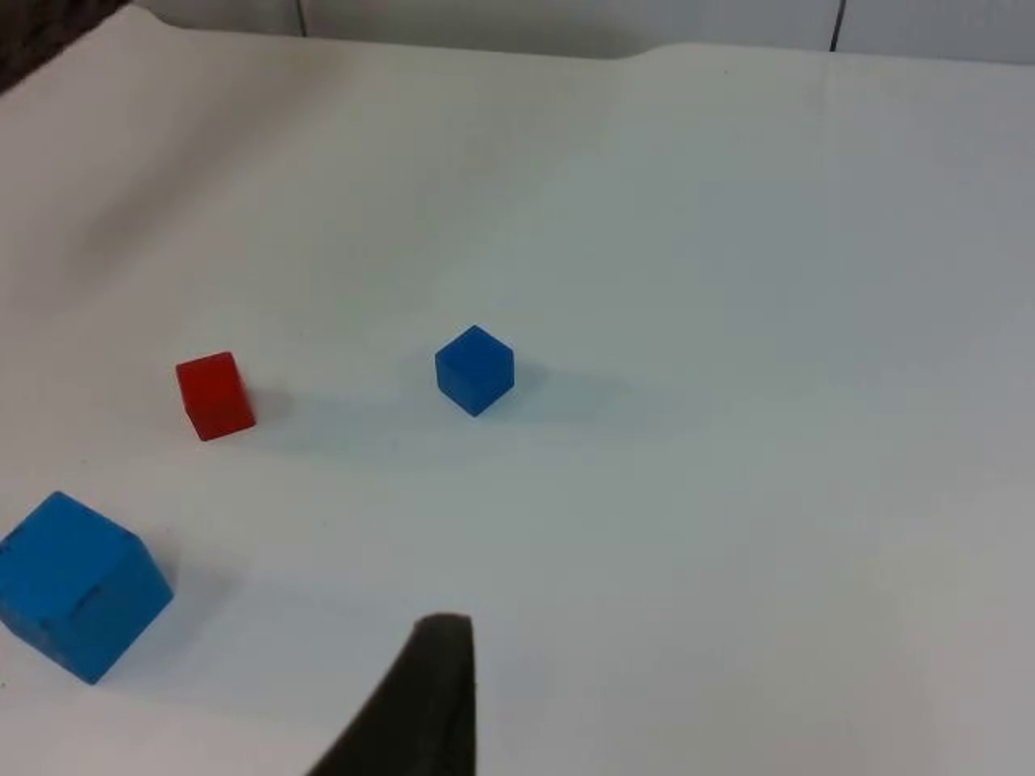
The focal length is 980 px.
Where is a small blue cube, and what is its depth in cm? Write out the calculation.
Pixel: (473, 369)
Edge pixels: (445, 394), (507, 344)
Apparent span = √((507 - 445)² + (394 - 344)²) = 80 px
Actual span ≈ 4.1 cm
Depth = focal length × actual span / apparent span = 980 × 4.1 / 80 = 50.2 cm
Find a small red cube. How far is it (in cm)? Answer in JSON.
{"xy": [214, 393], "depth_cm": 48.2}
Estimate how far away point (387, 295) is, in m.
0.564
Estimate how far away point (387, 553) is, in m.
0.452
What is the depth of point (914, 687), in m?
0.402
